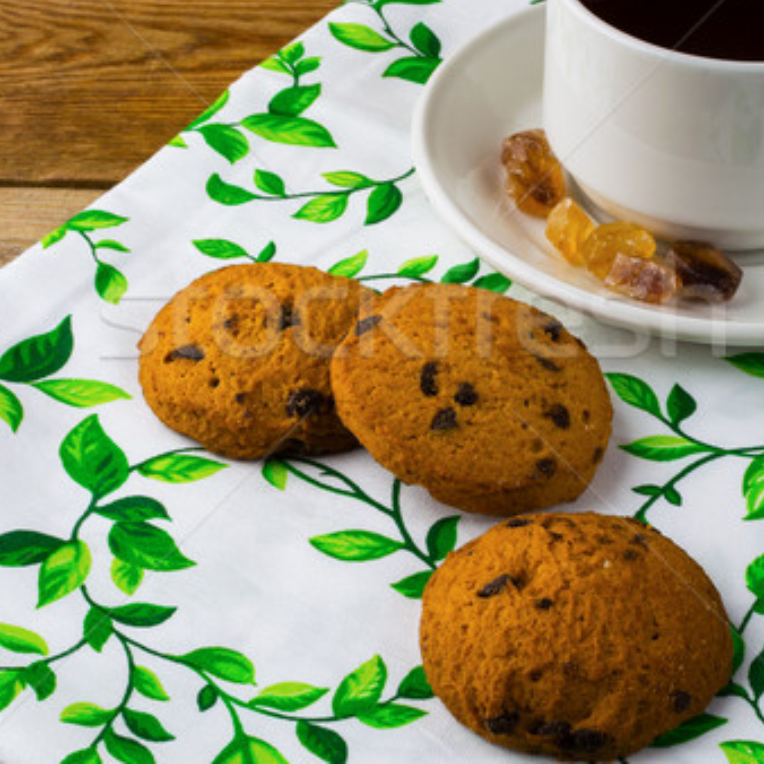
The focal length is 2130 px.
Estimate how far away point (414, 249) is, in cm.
51.0
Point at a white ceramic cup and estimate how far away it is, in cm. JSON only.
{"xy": [751, 111], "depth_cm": 46.3}
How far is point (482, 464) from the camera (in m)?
0.432
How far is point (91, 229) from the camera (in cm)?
50.8
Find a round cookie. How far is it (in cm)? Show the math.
Location: (473, 398)
Opposite edges: (344, 342), (602, 455)
Size in the image = √((602 − 344)² + (455 − 342)²) = 282 px
Real size ≈ 5.8 cm
Depth = focal length × real size / size in the image = 2130 × 5.8 / 282 = 43.8 cm
